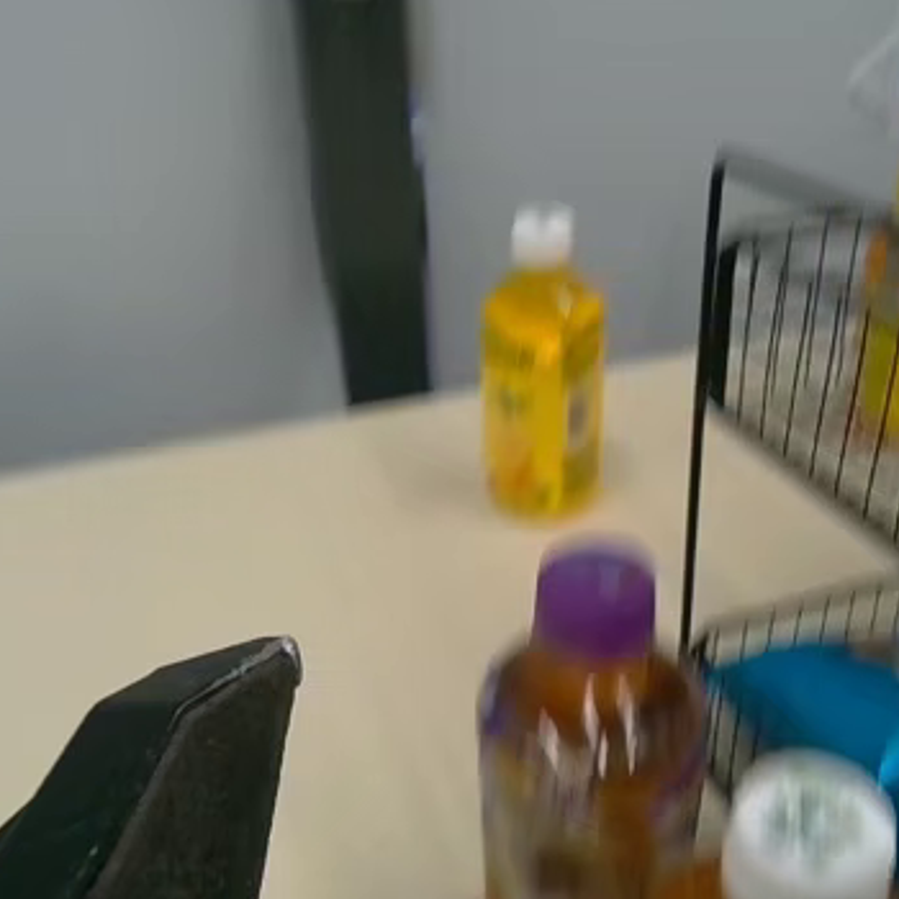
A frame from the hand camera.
Operator: If a radar at the camera scanned the scene, which of the cap at (810, 825) or the yellow bottle at (543, 314) would give the longer echo delay?
Robot: The yellow bottle
Operator: Which way does the purple-capped bottle at (589, 712) slide in the picture if it's pulled away from the cap at (810, 825), left or right?
Robot: Left
Operator: In a mirror-image copy of this photo, is the purple-capped bottle at (589, 712) to the left or right of the cap at (810, 825)?
Robot: Right
Operator: Which of the yellow bottle at (543, 314) or the purple-capped bottle at (589, 712) would a wiper moving upward from the image's bottom border reach sooner?
Robot: The purple-capped bottle
Operator: If they were matching objects, which would take up more pixels in this wrist-camera shot, the cap at (810, 825) or the yellow bottle at (543, 314)?
Robot: The cap
